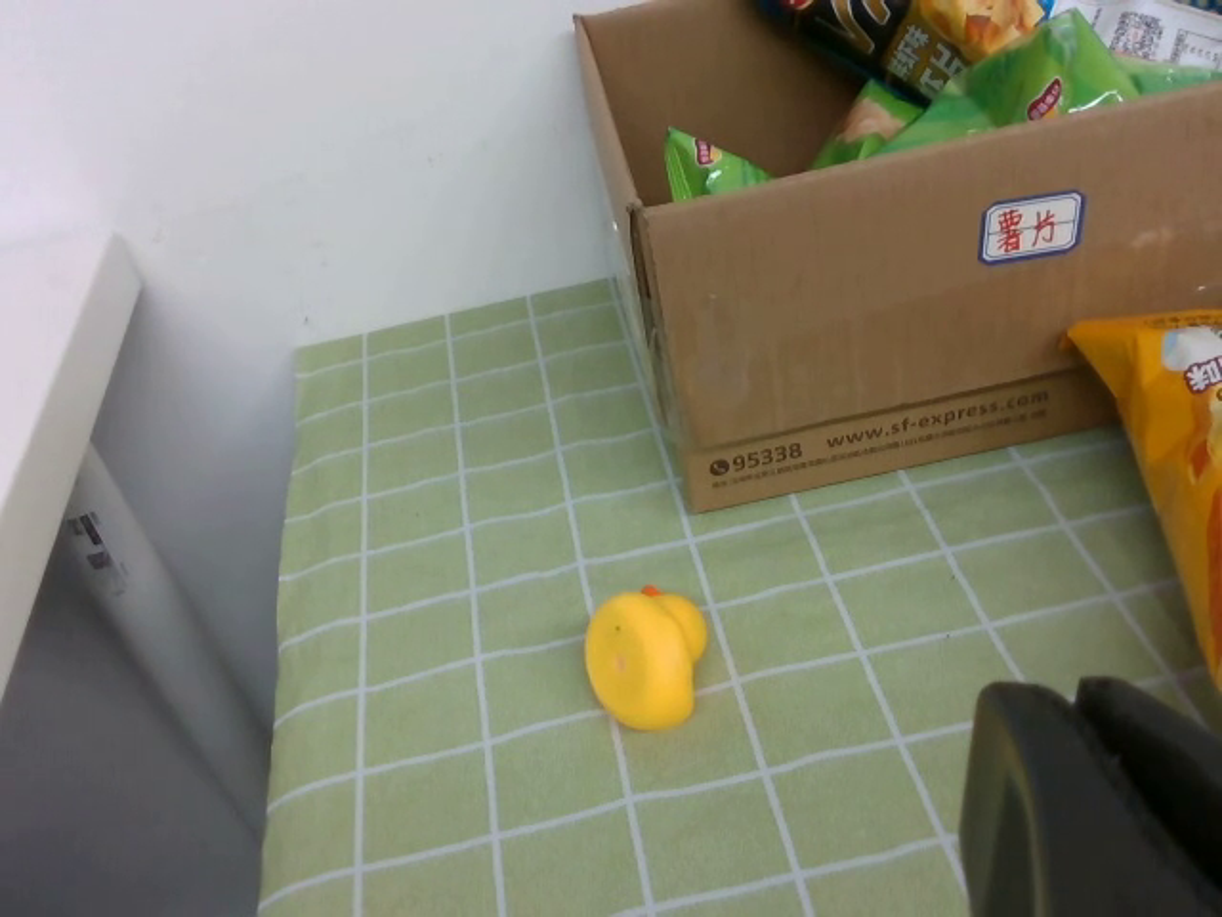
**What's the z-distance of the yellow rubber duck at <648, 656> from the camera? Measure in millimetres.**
411 millimetres from the camera.

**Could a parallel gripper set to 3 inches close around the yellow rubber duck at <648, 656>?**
yes

